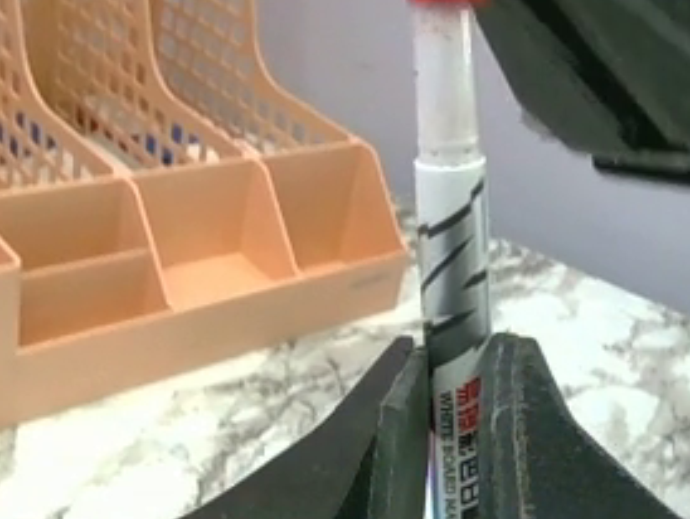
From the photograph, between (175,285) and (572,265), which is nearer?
(175,285)

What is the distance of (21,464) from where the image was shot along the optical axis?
46.9cm

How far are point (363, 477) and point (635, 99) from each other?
88 mm

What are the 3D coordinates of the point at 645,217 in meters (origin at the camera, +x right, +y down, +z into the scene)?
(0.225, -0.031, 0.716)

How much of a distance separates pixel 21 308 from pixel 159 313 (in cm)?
6.6

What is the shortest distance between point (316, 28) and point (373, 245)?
0.852ft

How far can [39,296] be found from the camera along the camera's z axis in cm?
49.9

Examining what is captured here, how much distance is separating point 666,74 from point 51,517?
1.217 ft

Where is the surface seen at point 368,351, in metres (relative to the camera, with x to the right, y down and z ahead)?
(0.015, 0.054, 0.589)

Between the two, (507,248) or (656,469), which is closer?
(656,469)

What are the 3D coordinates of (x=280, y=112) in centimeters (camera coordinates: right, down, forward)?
(-4.2, -10.0, 68.3)

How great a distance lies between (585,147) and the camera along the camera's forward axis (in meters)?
0.18

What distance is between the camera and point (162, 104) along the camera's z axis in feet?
2.13

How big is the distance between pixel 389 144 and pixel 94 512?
1.448 feet

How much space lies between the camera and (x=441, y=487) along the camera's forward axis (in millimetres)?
147

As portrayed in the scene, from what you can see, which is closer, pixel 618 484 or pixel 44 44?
pixel 618 484

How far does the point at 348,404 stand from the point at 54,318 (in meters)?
0.42

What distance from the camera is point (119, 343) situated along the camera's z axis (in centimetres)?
50.5

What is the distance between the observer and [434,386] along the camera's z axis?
143mm

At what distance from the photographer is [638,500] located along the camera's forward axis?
8.2 cm

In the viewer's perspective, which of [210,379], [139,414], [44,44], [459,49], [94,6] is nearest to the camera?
[459,49]

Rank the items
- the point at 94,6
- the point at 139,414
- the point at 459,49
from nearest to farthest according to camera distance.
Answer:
the point at 459,49 → the point at 139,414 → the point at 94,6

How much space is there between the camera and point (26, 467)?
468 millimetres
